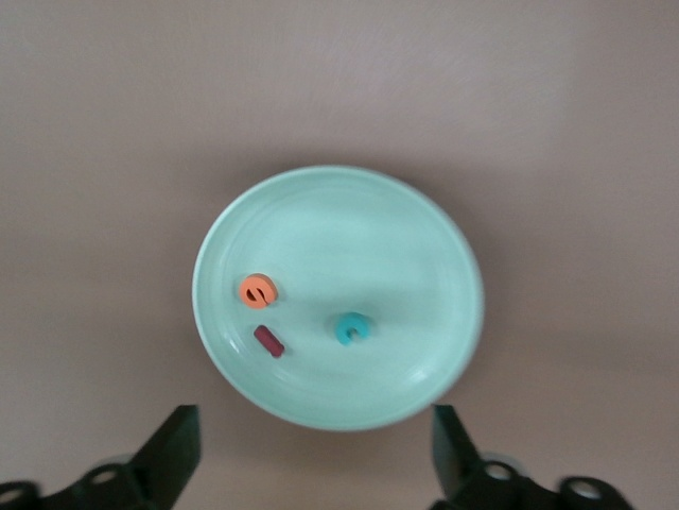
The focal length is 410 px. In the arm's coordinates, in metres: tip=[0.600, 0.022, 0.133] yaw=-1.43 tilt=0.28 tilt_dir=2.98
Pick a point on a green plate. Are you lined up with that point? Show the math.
Green plate: at (347, 239)
Where the gripper would land: (344, 277)
Gap right in the picture ~ 0.003 m
Gap up in the picture ~ 0.028 m
Picture right, in the arm's axes = (cos(yaw), sin(yaw)) = (cos(-1.43), sin(-1.43)) = (0.140, -0.990)
Picture up, in the arm's axes = (-sin(yaw), cos(yaw)) = (0.990, 0.140)
Move = gap right * picture right + gap up * picture up = 0.003 * (0.140, -0.990) + 0.028 * (0.990, 0.140) = (0.028, 0.001) m
New position = tip + move = (0.600, 0.022) + (0.028, 0.001) = (0.628, 0.023) m
Length of the move = sqrt(0.028**2 + 0.001**2) = 0.028 m
Lined up (within 0.02 m)? 0.028 >= 0.02, so no
